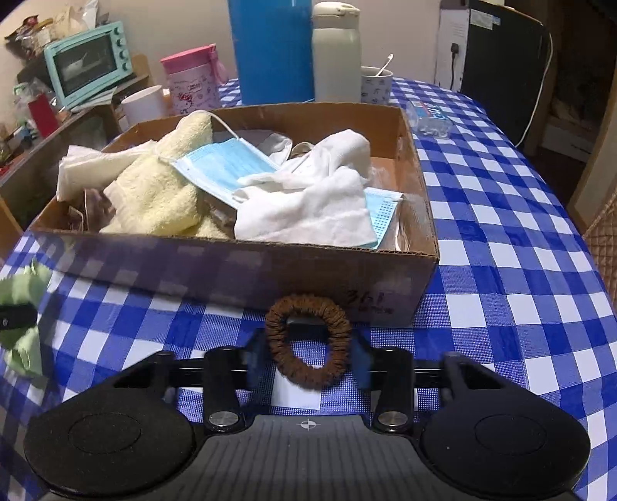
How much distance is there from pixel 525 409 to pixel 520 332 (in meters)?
0.15

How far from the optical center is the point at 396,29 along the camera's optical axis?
75.2 centimetres

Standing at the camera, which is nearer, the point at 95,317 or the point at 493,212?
the point at 95,317

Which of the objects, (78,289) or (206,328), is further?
(78,289)

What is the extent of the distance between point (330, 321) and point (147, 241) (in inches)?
4.44

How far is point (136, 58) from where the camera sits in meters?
0.86

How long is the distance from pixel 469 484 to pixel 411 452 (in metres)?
0.01

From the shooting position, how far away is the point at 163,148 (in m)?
0.22

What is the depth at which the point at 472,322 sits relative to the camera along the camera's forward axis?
17.1cm

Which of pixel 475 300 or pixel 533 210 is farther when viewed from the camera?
pixel 533 210

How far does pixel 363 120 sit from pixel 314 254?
8.29 inches

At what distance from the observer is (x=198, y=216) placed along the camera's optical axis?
0.681 ft

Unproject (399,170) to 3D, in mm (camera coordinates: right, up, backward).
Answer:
(86, 90, -250)

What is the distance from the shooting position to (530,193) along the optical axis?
0.27 m

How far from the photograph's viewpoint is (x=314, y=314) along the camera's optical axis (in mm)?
157

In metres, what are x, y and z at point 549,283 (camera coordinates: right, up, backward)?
(0.209, -0.015, -0.184)

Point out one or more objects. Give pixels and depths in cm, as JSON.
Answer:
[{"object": "blue face mask", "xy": [224, 166], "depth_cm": 22.5}, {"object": "white cloth", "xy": [309, 200], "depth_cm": 18.1}, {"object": "small packet", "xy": [430, 116], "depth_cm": 33.8}, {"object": "brown hair scrunchie", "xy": [309, 341], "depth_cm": 17.2}]

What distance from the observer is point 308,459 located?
4.6 centimetres
